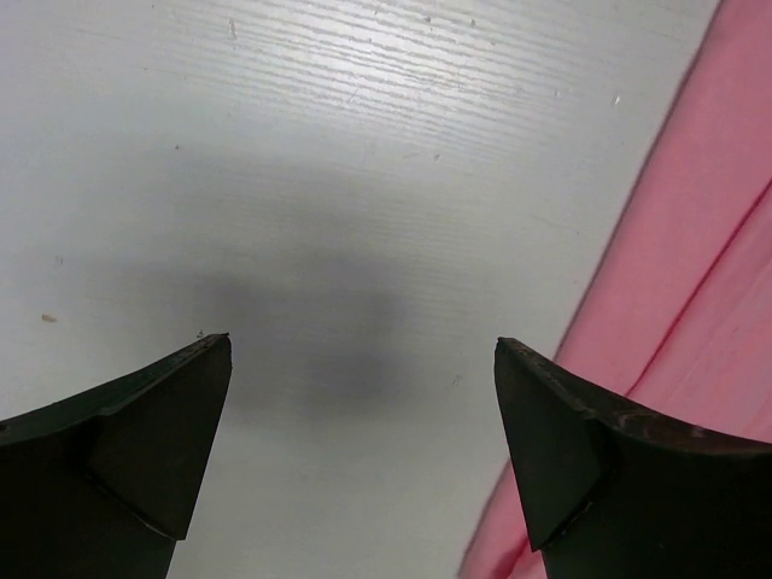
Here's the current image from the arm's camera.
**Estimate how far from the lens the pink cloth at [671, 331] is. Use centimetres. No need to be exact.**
25 centimeters

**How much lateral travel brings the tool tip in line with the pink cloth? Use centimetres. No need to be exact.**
right: 16 centimeters

